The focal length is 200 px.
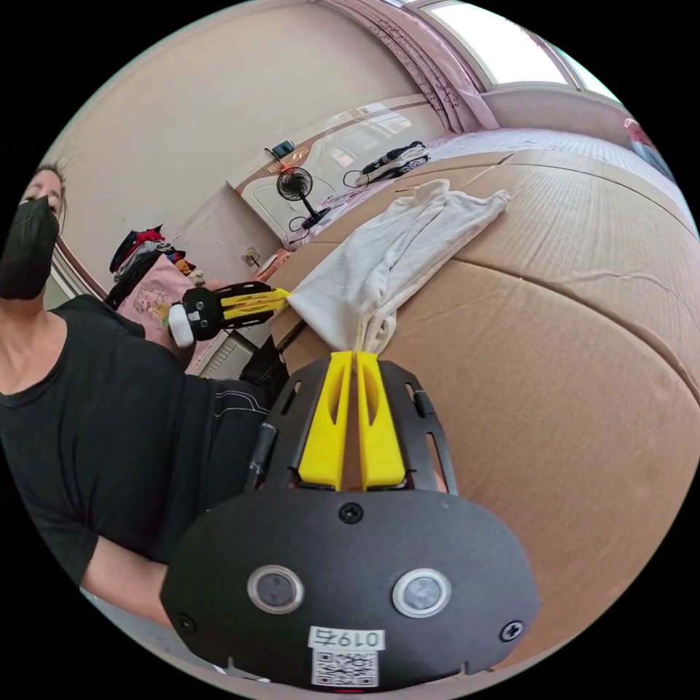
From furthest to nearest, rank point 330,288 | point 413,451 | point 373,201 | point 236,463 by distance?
point 373,201, point 330,288, point 236,463, point 413,451

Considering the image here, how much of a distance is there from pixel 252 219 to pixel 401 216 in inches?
70.29

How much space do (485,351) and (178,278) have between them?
5.780 ft

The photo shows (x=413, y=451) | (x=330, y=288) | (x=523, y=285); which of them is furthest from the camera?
(x=330, y=288)

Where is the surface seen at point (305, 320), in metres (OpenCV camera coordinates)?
(-0.099, -0.079, 0.422)

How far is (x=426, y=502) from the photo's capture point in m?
0.046

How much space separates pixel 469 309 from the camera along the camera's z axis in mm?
234

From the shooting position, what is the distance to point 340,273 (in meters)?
0.452

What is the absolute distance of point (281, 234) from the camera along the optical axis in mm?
1588

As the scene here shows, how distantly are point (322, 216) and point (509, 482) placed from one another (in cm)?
156.8

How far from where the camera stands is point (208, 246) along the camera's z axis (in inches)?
59.15

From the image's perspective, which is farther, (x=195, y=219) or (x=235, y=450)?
(x=195, y=219)

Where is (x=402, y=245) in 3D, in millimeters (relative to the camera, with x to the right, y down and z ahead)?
(99, -218, 358)

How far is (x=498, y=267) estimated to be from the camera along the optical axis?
0.777ft

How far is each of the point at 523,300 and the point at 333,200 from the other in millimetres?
1819

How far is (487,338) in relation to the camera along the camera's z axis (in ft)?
0.653

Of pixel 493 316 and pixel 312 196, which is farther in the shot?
pixel 312 196

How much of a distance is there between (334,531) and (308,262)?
2.666 feet

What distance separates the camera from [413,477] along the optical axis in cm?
5.9

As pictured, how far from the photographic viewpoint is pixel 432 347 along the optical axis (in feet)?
0.779

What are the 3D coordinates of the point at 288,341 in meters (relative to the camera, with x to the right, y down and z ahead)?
(-0.151, -0.038, 0.472)

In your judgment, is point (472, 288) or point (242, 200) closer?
point (472, 288)

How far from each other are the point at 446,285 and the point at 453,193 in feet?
1.029
